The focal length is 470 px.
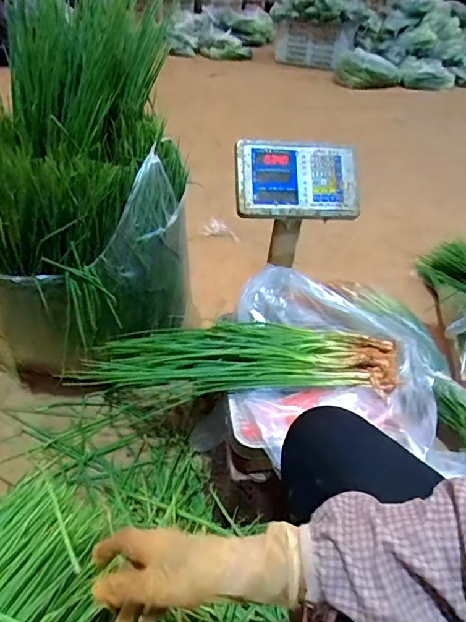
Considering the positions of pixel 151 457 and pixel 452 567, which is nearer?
pixel 452 567

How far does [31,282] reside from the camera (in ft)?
2.551

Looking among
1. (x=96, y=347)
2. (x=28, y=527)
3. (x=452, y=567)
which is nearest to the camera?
(x=452, y=567)

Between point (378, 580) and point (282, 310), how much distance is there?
620 mm

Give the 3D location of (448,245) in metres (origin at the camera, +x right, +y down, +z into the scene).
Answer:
(0.512, -0.155, 1.125)

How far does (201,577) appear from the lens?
1.211 ft

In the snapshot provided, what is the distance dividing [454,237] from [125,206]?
7.115ft

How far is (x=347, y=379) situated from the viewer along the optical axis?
32.60 inches

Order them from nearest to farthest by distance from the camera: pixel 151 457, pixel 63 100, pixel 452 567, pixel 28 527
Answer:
pixel 452 567
pixel 28 527
pixel 63 100
pixel 151 457

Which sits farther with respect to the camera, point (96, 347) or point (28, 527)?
point (96, 347)

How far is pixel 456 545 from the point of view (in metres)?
0.343

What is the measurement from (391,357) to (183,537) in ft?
1.916

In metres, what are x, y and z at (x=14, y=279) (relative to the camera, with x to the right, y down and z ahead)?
(-0.357, -0.051, 0.774)

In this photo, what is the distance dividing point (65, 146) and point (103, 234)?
0.152 m

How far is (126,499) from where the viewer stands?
857 millimetres

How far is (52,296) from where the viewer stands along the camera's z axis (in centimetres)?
79.7

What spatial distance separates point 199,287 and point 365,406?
0.700 m

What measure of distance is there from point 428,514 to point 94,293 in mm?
628

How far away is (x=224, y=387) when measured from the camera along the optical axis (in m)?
0.807

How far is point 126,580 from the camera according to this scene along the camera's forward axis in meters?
0.380

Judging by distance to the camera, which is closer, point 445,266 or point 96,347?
point 96,347

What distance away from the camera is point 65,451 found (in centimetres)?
95.7

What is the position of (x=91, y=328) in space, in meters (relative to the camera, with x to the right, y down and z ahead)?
(-0.250, 0.030, 0.838)
